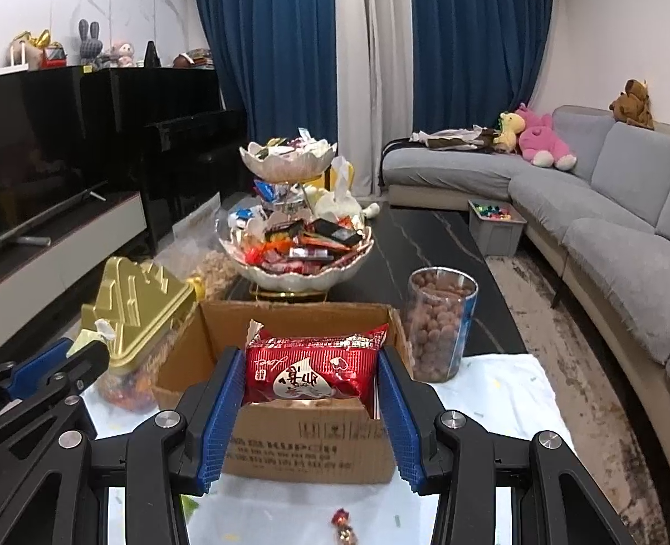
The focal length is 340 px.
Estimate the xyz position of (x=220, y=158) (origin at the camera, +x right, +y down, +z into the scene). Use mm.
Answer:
(-734, -738, 2055)

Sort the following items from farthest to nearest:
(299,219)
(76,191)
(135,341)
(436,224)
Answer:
1. (76,191)
2. (436,224)
3. (299,219)
4. (135,341)

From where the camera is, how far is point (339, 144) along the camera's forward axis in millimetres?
2521

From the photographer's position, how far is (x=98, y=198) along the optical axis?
148.7 centimetres

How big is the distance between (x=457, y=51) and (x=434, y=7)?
0.395 metres

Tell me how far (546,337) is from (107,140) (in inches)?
89.85

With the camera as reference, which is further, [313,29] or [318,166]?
[313,29]

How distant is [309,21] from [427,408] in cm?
279.8

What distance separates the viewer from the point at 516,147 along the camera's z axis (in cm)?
215.8

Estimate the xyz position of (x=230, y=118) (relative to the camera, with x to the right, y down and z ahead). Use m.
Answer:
(-0.756, -1.131, 2.259)

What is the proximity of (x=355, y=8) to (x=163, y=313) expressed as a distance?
2584 mm

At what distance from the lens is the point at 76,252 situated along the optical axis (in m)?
1.162

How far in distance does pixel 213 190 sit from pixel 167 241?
1.447 ft

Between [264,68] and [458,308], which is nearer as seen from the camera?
[458,308]

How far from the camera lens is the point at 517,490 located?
0.063m

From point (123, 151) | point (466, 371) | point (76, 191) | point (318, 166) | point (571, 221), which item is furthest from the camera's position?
point (123, 151)

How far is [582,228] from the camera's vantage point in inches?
39.53

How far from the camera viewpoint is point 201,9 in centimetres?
211.9

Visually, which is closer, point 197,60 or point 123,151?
point 123,151

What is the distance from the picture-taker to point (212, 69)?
7.673 feet

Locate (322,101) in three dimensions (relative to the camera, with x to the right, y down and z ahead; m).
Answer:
(-0.081, -1.298, 2.391)

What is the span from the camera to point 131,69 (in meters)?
1.436

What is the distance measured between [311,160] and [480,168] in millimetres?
1512
